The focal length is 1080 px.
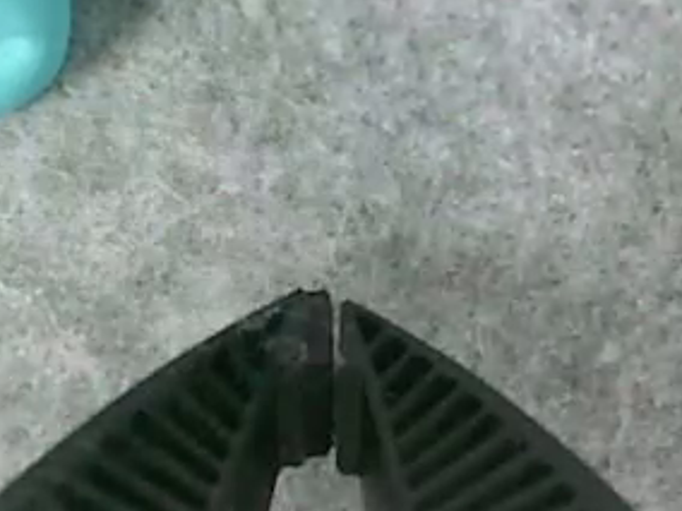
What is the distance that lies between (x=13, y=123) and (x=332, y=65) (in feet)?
0.137

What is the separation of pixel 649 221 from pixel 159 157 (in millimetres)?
64

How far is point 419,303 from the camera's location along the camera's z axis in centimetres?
14.1

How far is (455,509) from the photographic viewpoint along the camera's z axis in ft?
0.312

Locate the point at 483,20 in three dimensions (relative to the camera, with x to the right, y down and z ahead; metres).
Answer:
(0.019, -0.031, 0.140)

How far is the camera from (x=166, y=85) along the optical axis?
0.141 metres

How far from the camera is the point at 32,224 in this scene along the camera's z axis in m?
0.141

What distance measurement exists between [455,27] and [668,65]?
0.029 m

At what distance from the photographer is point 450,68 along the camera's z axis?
0.140 metres

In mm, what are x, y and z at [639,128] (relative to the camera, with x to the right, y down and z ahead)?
(39, -17, 140)

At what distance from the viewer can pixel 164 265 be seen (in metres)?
0.141

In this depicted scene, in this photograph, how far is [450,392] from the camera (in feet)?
0.371

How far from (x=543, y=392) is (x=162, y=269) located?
0.169ft

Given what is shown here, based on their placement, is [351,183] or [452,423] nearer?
[452,423]

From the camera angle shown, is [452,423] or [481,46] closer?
[452,423]

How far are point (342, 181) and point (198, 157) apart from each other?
1.9 centimetres

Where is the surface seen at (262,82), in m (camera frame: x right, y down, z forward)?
(-0.010, -0.023, 0.141)

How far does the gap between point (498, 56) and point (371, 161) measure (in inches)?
0.87

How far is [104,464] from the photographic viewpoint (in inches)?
3.90

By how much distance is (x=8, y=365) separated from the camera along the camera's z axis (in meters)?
0.141

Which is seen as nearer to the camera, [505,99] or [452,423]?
[452,423]
